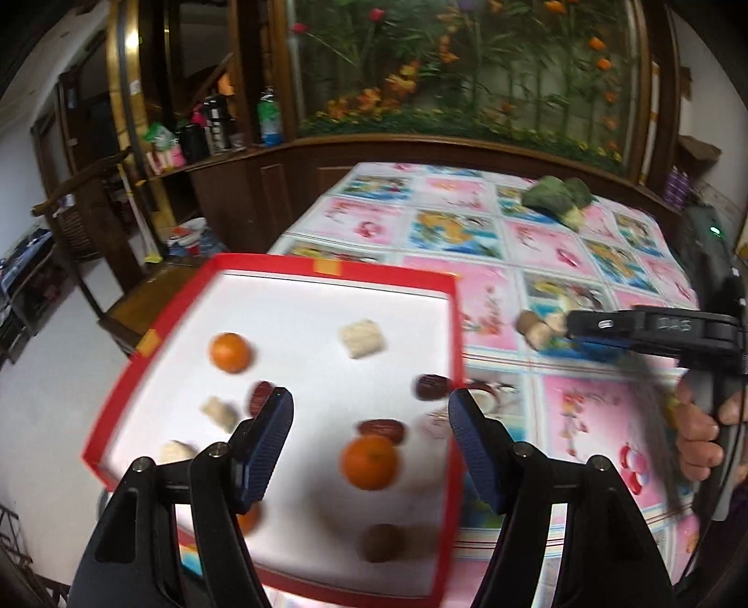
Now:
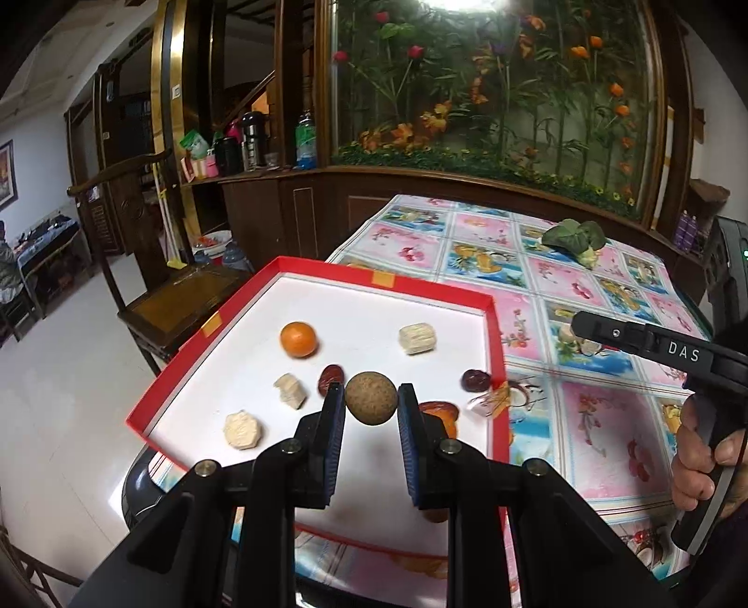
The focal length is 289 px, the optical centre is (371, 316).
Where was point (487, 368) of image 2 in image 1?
[446, 368]
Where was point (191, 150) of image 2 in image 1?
[156, 142]
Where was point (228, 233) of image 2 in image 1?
[202, 220]
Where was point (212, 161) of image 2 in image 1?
[178, 150]
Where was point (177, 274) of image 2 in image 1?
[153, 271]
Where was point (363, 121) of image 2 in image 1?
[328, 90]
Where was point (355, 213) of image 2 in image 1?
[326, 185]
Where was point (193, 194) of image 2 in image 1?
[164, 186]
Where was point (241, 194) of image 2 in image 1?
[210, 179]
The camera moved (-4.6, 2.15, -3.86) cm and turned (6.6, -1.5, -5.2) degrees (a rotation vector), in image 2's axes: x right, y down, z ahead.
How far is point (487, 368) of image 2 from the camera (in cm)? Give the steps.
Same point in image 1: (446, 368)
Lens distortion: too large to triangulate
Depth ≈ 24.2 cm
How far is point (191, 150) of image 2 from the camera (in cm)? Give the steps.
Same point in image 1: (156, 142)
Lens distortion: too large to triangulate
Depth ≈ 132.0 cm
